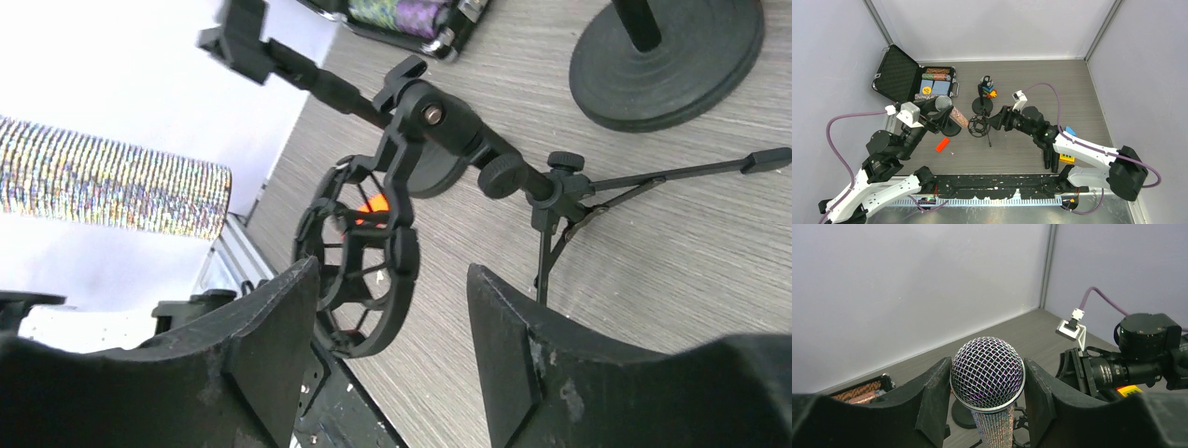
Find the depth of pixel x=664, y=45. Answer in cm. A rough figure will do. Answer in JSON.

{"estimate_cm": 26}

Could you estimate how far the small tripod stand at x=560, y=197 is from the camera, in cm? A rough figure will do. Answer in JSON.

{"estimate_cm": 23}

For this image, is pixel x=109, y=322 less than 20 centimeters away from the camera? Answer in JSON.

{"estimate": false}

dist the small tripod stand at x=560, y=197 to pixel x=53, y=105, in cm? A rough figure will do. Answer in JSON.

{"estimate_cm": 62}

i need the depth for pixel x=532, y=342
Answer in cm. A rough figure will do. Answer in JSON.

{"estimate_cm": 8}

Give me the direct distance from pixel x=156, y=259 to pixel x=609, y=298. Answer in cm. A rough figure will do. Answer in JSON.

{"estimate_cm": 68}

